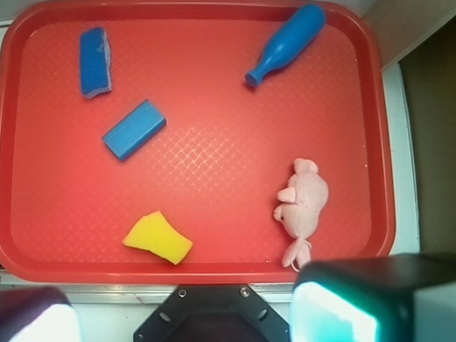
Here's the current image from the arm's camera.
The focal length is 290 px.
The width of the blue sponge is 31 mm.
